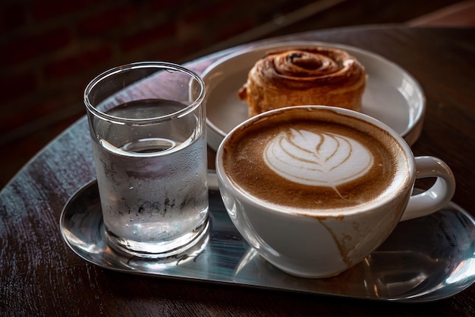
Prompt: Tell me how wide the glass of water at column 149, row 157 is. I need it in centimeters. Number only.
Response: 6.0

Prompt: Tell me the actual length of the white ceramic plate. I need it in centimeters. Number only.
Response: 15.9

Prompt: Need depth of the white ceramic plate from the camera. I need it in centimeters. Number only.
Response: 65.2

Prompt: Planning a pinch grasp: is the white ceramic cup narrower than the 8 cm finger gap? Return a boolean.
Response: false

